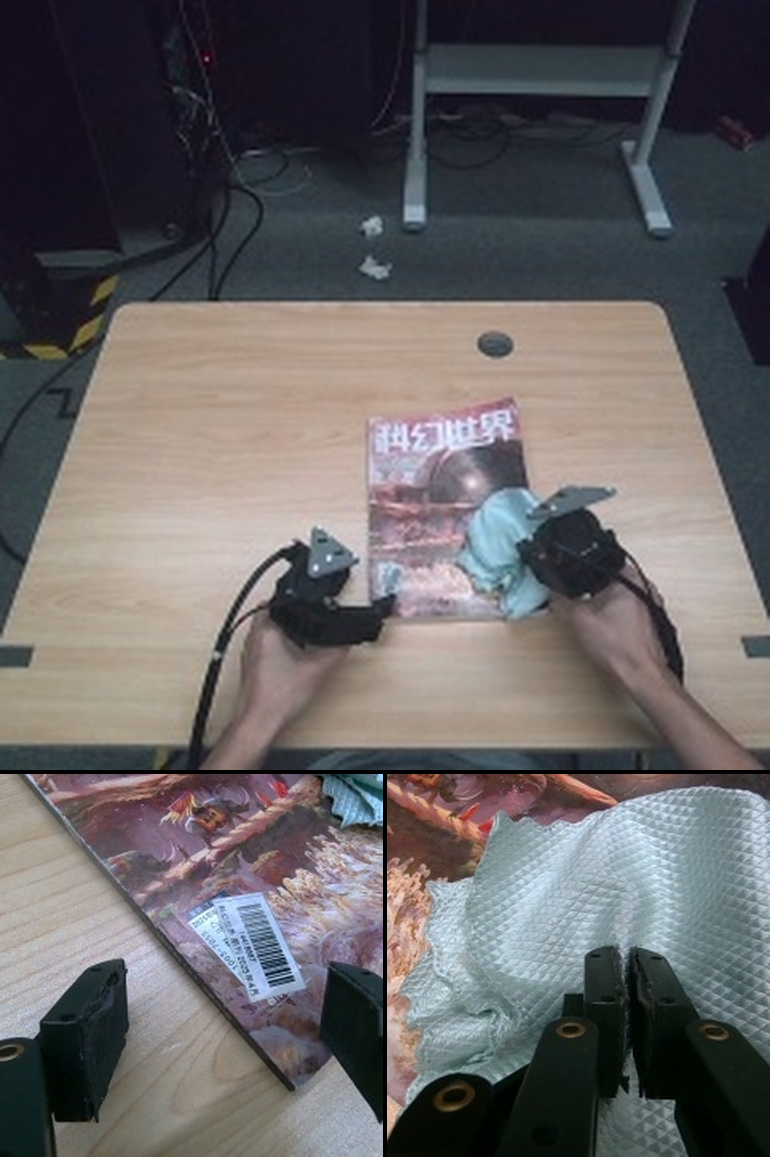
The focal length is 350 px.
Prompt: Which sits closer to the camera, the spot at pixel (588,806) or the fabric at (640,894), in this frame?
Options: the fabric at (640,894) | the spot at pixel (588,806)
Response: the fabric at (640,894)

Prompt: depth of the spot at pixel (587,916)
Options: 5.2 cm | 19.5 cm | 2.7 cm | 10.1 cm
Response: 10.1 cm

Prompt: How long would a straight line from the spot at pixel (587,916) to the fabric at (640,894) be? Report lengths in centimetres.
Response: 1.8 cm.

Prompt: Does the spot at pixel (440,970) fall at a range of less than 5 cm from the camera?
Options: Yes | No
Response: No

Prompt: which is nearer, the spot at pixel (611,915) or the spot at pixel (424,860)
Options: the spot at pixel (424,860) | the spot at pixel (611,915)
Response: the spot at pixel (611,915)

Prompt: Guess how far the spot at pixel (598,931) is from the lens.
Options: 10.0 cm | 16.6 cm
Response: 10.0 cm

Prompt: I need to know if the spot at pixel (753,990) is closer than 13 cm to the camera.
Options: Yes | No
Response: Yes

